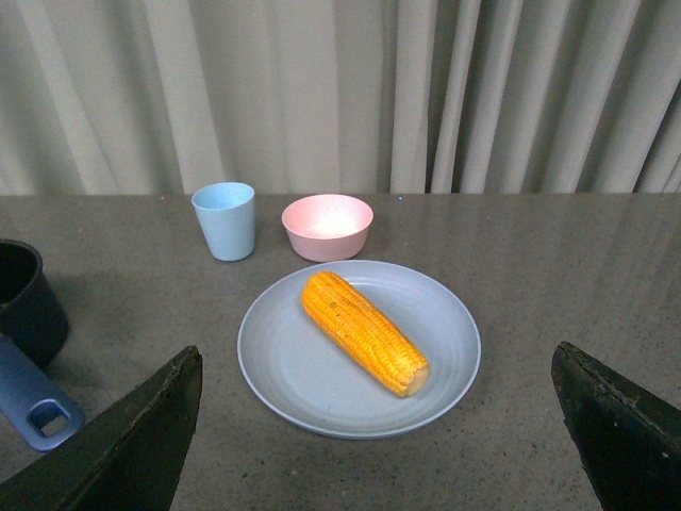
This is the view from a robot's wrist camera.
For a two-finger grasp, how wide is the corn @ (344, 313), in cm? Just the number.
4.7
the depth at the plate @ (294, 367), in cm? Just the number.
39.0
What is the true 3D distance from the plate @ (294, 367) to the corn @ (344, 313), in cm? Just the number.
6.8
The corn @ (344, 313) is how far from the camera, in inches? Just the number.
15.3
